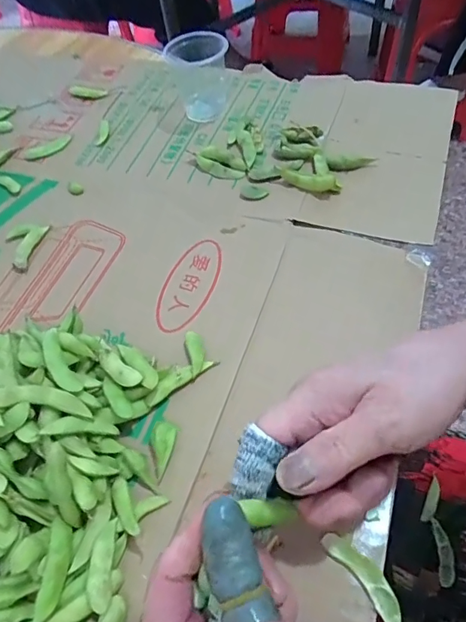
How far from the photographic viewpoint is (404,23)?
137.8cm

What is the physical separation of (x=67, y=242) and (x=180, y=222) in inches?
4.13

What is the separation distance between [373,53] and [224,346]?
169.9cm

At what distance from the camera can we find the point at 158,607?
193mm

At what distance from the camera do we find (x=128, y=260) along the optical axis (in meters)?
0.404

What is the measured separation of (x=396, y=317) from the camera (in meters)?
0.340

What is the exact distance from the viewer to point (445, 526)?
1.385 ft

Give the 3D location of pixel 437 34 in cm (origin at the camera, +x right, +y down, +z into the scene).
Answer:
(64.7, -87.5, 144.3)

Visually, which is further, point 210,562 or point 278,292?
point 278,292

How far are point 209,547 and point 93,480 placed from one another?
10.4 cm

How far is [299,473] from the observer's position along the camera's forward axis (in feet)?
0.662

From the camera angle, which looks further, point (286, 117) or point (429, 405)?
point (286, 117)

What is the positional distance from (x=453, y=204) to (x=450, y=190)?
2.28 inches

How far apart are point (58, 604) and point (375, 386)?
0.201 meters

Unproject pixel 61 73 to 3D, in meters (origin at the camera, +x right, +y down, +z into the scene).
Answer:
(-0.216, -0.300, 0.575)

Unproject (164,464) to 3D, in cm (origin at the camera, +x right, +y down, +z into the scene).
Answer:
(-4.3, 9.6, 28.6)

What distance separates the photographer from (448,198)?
1352 mm

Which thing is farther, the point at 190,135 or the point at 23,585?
the point at 190,135

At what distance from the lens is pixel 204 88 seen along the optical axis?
50.4 cm

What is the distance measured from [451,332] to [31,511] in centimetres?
25.0

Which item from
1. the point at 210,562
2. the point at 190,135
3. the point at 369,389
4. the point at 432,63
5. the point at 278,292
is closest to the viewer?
the point at 210,562

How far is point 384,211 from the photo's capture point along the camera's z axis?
1.500 feet

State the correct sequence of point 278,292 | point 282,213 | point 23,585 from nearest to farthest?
point 23,585 < point 278,292 < point 282,213
